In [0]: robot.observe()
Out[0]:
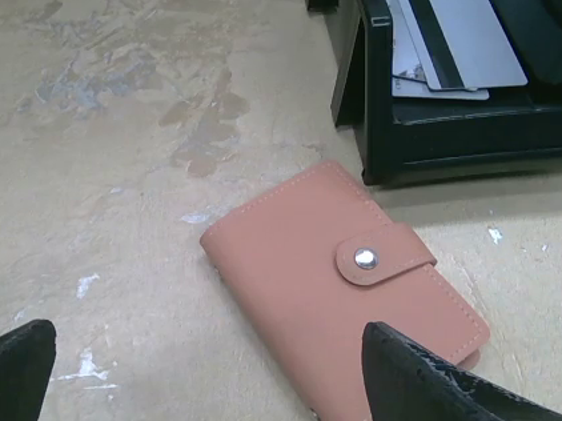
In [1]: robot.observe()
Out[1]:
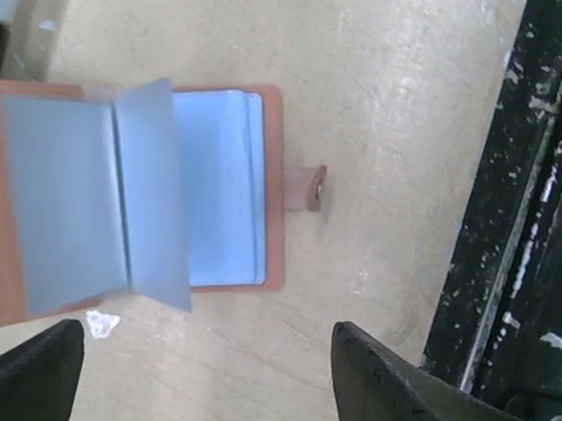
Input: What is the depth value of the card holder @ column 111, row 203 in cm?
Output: 24.5 cm
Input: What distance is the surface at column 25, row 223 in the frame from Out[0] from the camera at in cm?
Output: 24.0 cm
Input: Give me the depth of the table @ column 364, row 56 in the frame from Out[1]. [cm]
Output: 27.2 cm
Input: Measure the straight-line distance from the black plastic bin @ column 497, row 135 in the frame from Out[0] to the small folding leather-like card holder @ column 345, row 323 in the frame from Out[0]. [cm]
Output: 10.7 cm
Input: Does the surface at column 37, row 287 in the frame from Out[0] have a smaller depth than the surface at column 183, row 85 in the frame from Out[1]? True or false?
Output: true
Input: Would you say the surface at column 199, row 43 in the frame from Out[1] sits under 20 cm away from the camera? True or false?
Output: false
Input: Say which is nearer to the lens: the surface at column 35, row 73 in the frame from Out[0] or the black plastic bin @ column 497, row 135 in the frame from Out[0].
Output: the black plastic bin @ column 497, row 135 in the frame from Out[0]
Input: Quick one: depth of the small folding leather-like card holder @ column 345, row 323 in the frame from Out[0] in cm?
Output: 20.6 cm
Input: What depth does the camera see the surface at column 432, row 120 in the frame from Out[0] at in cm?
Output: 23.0 cm
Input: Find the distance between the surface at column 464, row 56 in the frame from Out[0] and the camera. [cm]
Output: 30.1 cm
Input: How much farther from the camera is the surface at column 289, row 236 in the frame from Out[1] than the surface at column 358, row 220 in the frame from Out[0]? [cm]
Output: 4.7 cm
